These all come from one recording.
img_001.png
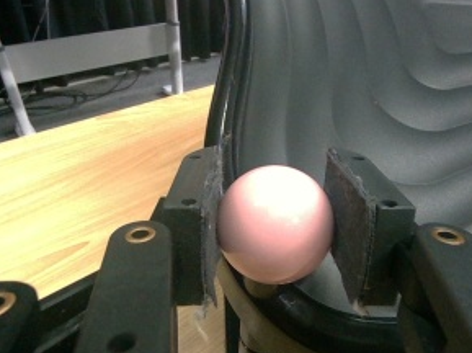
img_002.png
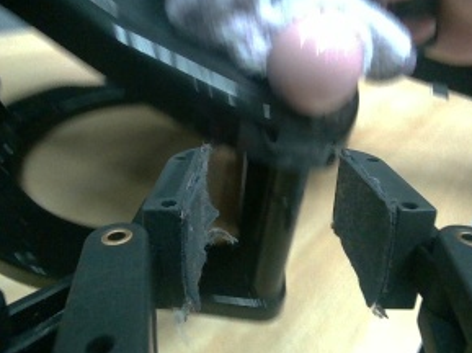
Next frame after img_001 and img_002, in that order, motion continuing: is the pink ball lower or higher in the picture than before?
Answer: higher
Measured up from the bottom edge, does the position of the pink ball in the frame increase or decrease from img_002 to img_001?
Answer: decrease
